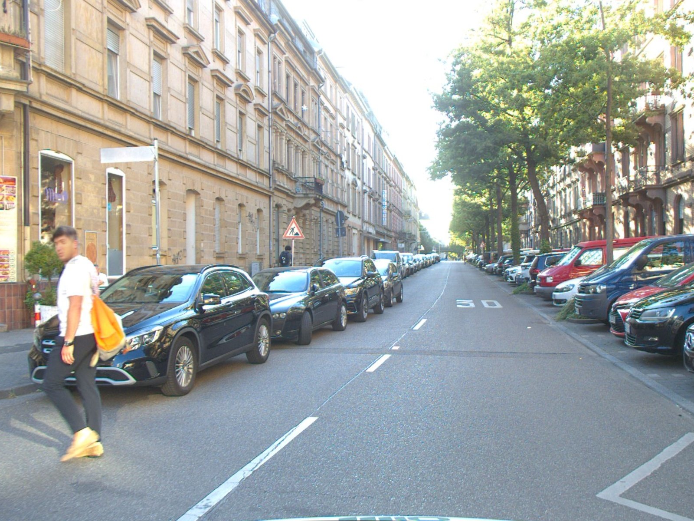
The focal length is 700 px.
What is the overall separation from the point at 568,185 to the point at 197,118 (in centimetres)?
4812

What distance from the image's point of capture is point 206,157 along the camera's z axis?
2610 cm

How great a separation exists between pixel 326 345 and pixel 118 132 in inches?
370

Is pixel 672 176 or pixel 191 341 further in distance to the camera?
pixel 672 176

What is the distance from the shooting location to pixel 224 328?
30.8ft

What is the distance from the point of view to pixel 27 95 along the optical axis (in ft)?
45.9

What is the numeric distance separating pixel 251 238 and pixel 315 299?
18.3 m

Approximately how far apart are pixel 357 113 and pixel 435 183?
24456mm

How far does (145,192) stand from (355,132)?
150 feet

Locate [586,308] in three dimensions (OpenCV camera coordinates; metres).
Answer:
(5.27, 1.01, 15.33)

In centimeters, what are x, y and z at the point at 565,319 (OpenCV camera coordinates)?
(558, 143, 1783)

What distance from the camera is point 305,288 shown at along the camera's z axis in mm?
15108

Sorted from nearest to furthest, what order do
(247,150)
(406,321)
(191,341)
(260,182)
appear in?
(191,341), (406,321), (247,150), (260,182)

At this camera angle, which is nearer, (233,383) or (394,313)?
(233,383)

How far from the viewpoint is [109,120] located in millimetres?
18841

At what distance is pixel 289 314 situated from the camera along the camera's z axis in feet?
42.5

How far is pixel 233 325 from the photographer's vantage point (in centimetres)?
966

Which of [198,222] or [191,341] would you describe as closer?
[191,341]

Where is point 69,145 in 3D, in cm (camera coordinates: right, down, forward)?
(-665, -262, 1684)

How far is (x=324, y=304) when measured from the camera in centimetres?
1449

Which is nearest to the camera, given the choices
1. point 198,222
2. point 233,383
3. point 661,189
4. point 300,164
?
point 233,383

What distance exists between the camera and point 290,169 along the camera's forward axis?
3968 centimetres

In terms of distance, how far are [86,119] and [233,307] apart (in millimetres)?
9730
